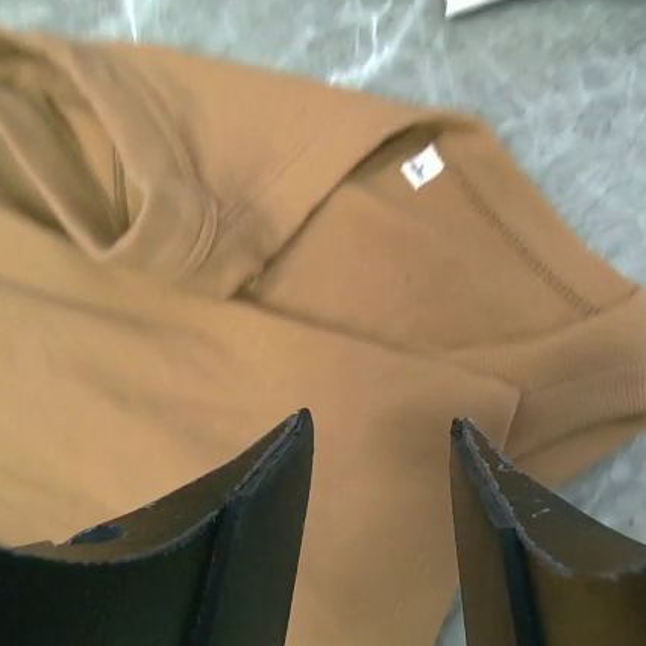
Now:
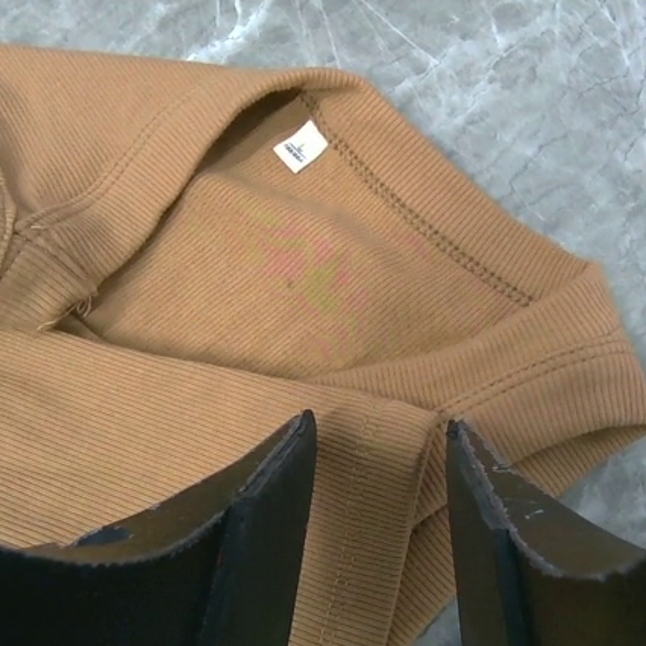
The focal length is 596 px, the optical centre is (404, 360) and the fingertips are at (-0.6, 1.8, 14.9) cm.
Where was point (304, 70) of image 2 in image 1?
[436, 110]
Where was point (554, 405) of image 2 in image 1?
[605, 393]
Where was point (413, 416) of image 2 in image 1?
[503, 391]
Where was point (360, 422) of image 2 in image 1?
[466, 392]
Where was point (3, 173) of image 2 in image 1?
[193, 167]
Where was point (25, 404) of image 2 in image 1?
[204, 352]
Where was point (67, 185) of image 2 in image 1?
[239, 180]
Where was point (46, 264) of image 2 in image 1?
[236, 247]
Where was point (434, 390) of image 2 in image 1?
[517, 373]
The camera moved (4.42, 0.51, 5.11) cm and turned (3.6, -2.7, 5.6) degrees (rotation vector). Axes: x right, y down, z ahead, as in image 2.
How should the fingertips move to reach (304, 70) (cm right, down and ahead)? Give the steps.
Match in image 1: (436, 110)
Lens distortion: small
With the camera's turn undone = (436, 110) rotated by (-3.6, 2.7, -5.6) degrees = (441, 149)
Parallax in x = 441 - 304 = 137 px
Pixels from centre = 441 - 404 = 37 px
Depth = (focal length × move right - pixels from centre × move ahead) / parallax = (596 × 4.42 - 37 × 5.11) / 137 = (2634.32 - 189.07) / 137 = 2445.25 / 137 = 17.8 cm
Right of the camera = (x - centre x) × depth / focal length = (304 - 404) × 17.8 / 596 = -3.0 cm
Down from the camera = (y - centre y) × depth / focal length = (70 - 360) × 17.8 / 596 = -8.7 cm
Offset = (right, down, depth) - fingertips = (-3.0, -8.7, 17.8) - (-0.6, 1.8, 14.9) = (-2.4, -10.5, 2.9) cm
Would closing now pinch that exact spot? no
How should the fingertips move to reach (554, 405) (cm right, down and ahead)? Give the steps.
Match in image 1: (605, 393)
Lens distortion: small
With the camera's turn undone = (605, 393) rotated by (-3.6, 2.7, -5.6) degrees = (642, 410)
Parallax in x = 642 - 554 = 88 px
Pixels from centre = 642 - 404 = 238 px
Depth = (focal length × move right - pixels from centre × move ahead) / parallax = (596 × 4.42 - 238 × 5.11) / 88 = (2634.32 - 1216.18) / 88 = 1418.14 / 88 = 16.1 cm
Right of the camera = (x - centre x) × depth / focal length = (554 - 404) × 16.1 / 596 = 4.1 cm
Down from the camera = (y - centre y) × depth / focal length = (405 - 360) × 16.1 / 596 = 1.2 cm
Offset = (right, down, depth) - fingertips = (4.1, 1.2, 16.1) - (-0.6, 1.8, 14.9) = (4.7, -0.6, 1.2) cm
Would closing now pinch that exact spot? maybe
